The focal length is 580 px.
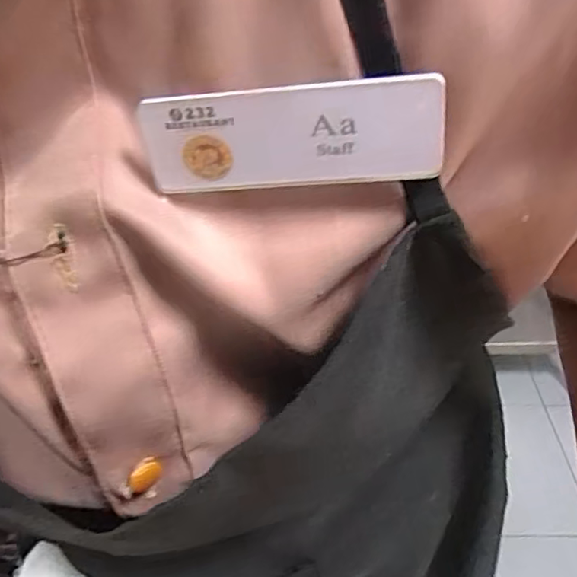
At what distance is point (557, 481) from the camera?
1127 millimetres

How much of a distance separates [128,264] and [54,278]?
20 millimetres

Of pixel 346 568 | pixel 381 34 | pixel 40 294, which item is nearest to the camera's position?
pixel 381 34

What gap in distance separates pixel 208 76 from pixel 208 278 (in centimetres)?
5.3

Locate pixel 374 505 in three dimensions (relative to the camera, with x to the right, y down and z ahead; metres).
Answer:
(0.044, 0.111, 0.297)

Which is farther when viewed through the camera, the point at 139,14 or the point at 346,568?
the point at 346,568

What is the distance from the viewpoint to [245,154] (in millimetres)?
151

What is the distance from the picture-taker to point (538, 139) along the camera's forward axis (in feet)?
0.498

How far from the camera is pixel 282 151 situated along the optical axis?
0.149m

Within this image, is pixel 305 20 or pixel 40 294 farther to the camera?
pixel 40 294

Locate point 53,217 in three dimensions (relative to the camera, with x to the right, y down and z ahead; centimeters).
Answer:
(-6.2, -1.9, 15.4)

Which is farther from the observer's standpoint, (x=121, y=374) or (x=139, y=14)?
(x=121, y=374)

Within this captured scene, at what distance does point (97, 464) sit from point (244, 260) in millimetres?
81

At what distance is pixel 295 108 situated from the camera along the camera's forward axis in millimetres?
142

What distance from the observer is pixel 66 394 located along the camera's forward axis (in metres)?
0.167

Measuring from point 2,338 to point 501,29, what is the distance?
15.4 centimetres

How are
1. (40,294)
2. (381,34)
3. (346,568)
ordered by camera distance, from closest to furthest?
1. (381,34)
2. (40,294)
3. (346,568)

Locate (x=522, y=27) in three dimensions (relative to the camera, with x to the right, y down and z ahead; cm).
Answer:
(5.4, -6.1, 13.4)

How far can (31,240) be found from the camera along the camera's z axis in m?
0.155

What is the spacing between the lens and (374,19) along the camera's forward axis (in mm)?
133

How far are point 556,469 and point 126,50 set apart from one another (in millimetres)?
1211

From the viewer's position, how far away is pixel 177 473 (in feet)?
0.648

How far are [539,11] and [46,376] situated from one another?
6.47 inches
